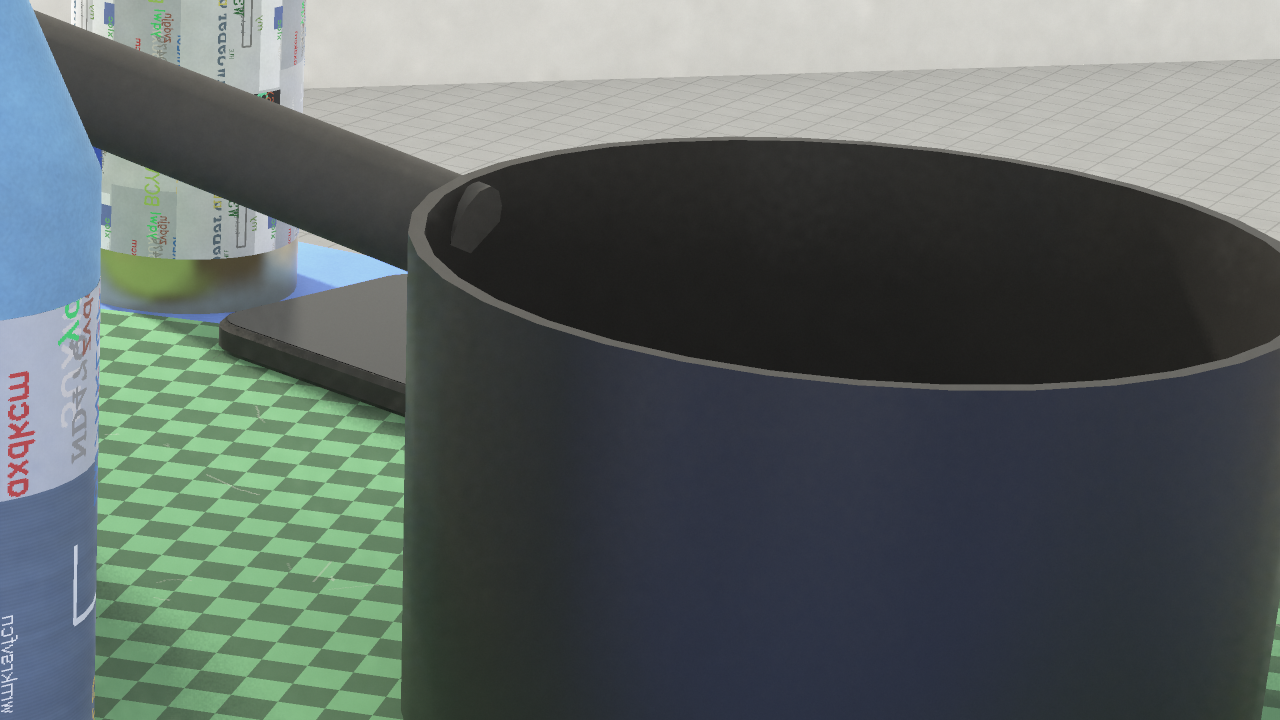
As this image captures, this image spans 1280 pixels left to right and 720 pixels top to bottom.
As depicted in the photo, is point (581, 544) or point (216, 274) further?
point (216, 274)

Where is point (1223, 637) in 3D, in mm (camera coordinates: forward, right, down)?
(606, 103, 49)

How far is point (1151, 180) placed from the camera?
4007 mm

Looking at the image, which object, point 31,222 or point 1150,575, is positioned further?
point 1150,575

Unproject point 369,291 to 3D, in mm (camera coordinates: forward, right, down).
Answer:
(897, -71, -18)

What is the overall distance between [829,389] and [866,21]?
3931mm

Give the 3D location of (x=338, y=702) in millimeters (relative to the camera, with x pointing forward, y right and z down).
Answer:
(660, -58, 66)

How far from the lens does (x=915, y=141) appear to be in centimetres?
412.0

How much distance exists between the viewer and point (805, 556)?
0.569 m

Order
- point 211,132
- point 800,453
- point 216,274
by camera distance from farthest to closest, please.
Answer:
point 216,274, point 211,132, point 800,453

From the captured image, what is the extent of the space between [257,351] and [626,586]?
0.291 m

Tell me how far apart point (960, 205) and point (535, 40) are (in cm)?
359.4

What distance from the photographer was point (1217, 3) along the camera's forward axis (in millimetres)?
4652

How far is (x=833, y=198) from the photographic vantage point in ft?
2.362

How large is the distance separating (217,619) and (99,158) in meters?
0.234

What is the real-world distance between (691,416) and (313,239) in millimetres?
2999

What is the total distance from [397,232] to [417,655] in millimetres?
86

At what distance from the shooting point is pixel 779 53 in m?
4.421

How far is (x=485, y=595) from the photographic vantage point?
1.985ft

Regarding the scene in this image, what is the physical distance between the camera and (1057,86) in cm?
446.1

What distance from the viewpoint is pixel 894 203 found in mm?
719

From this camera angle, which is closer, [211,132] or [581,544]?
[581,544]

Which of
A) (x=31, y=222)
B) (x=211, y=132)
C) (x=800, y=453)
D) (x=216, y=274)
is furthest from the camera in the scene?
(x=216, y=274)
